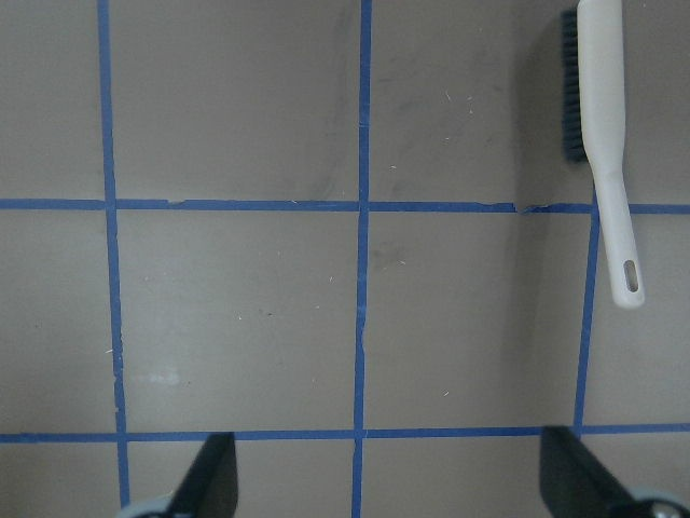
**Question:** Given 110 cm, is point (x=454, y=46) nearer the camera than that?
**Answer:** yes

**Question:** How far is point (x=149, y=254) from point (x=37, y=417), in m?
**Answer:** approx 0.205 m

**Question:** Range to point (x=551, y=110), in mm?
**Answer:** It's 485 mm away.

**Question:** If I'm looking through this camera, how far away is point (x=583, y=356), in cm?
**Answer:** It's 52.5 cm away.

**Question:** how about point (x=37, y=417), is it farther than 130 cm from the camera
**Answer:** no

